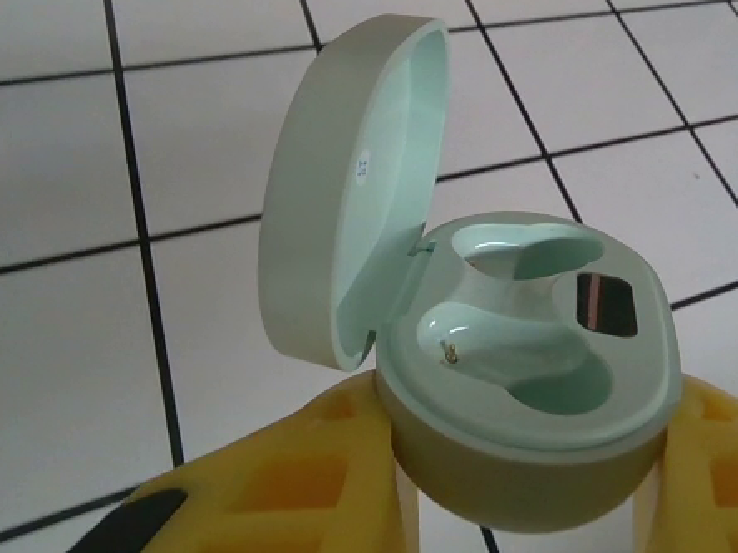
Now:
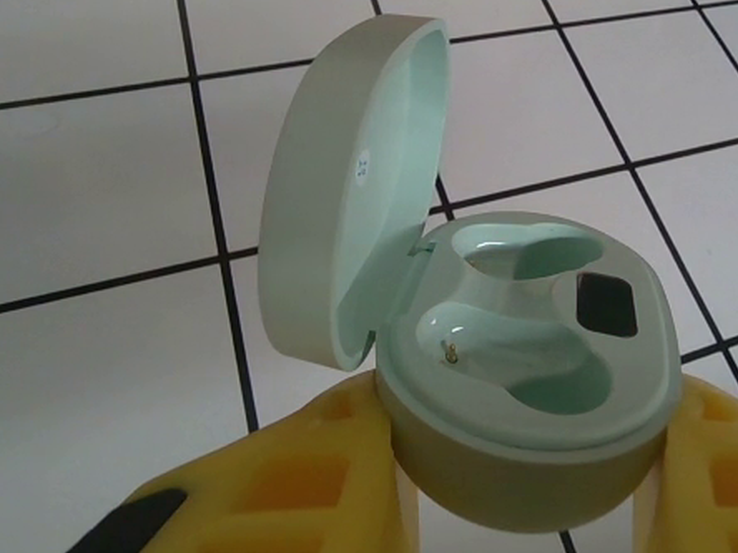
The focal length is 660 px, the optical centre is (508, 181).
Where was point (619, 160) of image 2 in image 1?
[536, 151]
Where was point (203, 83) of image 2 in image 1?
[128, 75]
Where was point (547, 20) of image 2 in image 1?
[471, 22]
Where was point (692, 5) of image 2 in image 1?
[610, 10]
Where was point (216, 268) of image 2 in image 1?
[135, 252]
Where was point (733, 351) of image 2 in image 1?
hidden
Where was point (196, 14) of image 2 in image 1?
[123, 8]
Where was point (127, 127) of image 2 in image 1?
[47, 115]
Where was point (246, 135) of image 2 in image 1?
[170, 124]
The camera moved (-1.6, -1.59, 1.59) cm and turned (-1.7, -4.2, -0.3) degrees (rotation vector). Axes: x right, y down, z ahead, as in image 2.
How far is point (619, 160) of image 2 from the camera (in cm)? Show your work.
In image 1: (536, 151)
Lens distortion: small
Without the rotation = (536, 151) rotated by (1.7, 4.2, 0.3) degrees = (585, 131)
Disparity in x = 585 − 619 = -34 px
Pixels from centre = 585 − 508 = 77 px
Depth = (focal length × move right − pixels from centre × move ahead) / disparity = (660 × (-1.6) − 77 × 1.59) / (-34) = (-1056 − 122.43) / (-34) = -1178.43 / (-34) = 34.7 cm
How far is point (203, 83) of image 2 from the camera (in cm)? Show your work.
In image 1: (128, 75)
Lens distortion: small
Without the rotation = (128, 75) rotated by (1.7, 4.2, 0.3) degrees = (189, 57)
Disparity in y = 57 − 83 = -26 px
Pixels from centre = 57 − 181 = -124 px
Depth = (focal length × move down − pixels from centre × move ahead) / disparity = (660 × (-1.59) − (-124) × 1.59) / (-26) = (-1049.4 − (-197.16)) / (-26) = -852.24 / (-26) = 32.8 cm
